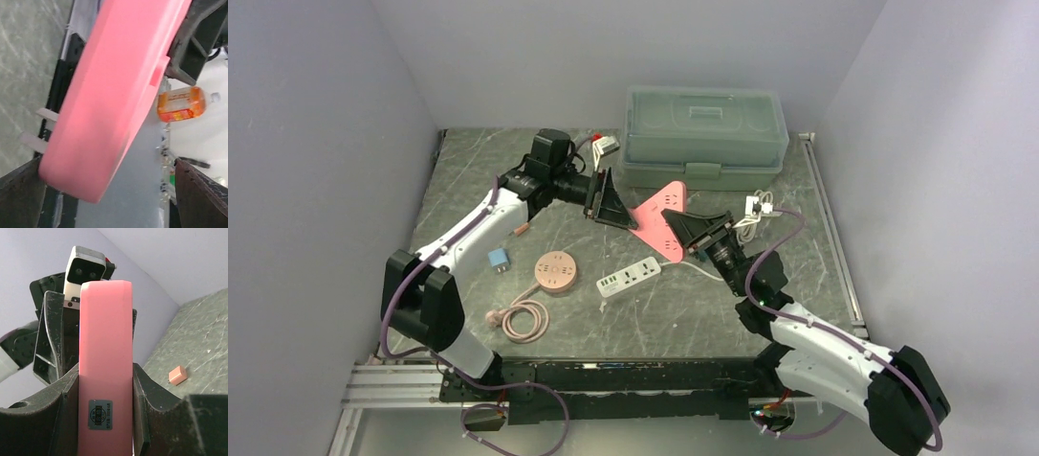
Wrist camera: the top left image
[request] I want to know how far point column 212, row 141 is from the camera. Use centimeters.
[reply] Around 206.6 cm.
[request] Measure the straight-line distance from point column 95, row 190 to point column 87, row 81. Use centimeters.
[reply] Close to 4.6 cm.
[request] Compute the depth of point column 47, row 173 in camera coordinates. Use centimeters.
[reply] Somewhere near 12.0 cm.
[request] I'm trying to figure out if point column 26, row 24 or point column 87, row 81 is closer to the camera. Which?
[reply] Should be point column 87, row 81.
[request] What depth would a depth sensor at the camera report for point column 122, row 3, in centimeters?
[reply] Estimated at 11.2 cm.
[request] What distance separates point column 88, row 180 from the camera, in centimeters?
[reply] Estimated at 11.9 cm.
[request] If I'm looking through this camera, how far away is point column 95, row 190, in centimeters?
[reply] Around 12.0 cm.
